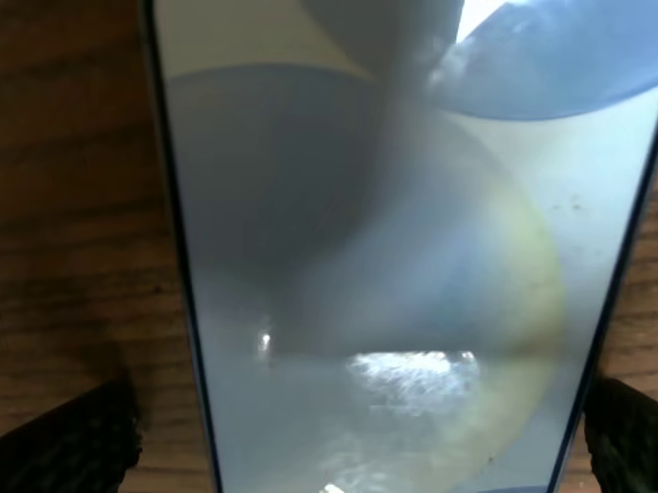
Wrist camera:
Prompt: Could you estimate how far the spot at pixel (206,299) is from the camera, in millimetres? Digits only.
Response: 79

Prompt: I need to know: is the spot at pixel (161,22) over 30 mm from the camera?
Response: Yes

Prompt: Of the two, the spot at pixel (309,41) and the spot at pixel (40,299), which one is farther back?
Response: spot at pixel (40,299)

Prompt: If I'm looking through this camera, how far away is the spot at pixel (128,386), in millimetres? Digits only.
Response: 98

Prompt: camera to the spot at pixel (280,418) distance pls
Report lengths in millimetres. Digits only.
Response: 89

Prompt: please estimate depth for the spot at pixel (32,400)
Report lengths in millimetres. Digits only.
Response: 100

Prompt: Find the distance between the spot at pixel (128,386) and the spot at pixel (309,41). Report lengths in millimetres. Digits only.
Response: 80

